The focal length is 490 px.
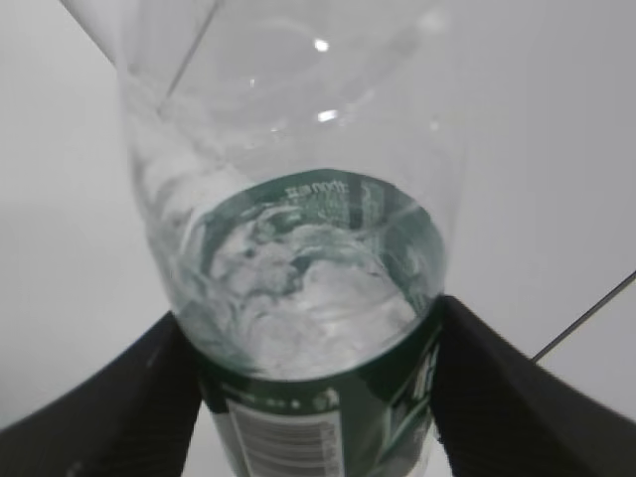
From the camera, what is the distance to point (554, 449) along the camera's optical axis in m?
0.062

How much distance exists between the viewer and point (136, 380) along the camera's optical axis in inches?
3.23

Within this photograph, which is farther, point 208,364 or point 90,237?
point 90,237

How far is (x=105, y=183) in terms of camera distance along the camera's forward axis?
387mm

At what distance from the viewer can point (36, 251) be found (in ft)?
0.975

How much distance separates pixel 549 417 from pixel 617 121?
306 millimetres

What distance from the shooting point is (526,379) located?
0.081 m

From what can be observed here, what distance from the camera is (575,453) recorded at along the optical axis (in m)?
0.061

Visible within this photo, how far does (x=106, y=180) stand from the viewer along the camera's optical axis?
1.284 ft

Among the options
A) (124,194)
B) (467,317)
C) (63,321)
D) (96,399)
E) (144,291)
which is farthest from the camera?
(124,194)

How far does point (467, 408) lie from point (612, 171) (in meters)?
0.288

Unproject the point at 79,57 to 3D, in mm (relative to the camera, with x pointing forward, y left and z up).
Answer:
(525, 258, 175)

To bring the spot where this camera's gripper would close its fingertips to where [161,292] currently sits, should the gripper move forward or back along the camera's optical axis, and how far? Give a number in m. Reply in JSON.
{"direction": "forward", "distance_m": 0.209}

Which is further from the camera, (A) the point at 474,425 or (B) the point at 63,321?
(B) the point at 63,321

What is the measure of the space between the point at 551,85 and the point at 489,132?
0.050m

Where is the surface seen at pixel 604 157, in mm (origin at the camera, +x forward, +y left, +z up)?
(323, -187, 42)

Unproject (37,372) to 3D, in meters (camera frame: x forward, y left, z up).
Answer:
(0.240, 0.138, -0.074)

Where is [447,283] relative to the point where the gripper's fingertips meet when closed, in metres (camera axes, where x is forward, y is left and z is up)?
(0.268, -0.103, -0.024)

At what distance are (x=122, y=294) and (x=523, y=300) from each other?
277 mm

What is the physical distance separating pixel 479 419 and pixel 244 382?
0.042 meters

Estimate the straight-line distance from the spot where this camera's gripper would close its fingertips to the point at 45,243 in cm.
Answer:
25.1

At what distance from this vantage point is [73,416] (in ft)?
0.234

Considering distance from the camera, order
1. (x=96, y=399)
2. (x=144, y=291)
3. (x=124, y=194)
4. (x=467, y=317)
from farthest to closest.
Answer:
(x=124, y=194), (x=144, y=291), (x=467, y=317), (x=96, y=399)

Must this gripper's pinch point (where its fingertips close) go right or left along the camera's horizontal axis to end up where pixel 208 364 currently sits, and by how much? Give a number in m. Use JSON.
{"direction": "left", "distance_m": 0.020}

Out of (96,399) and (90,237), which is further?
(90,237)

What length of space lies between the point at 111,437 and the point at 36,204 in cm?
30.8

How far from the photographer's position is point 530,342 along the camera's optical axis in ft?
1.177
